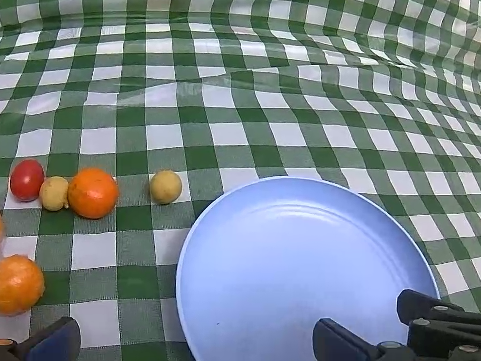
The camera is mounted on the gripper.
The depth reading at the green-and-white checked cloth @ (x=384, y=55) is 50.7cm.
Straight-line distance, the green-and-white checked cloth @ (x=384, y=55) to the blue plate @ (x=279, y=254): 47.8cm.
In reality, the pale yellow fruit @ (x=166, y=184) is 2.6cm wide.
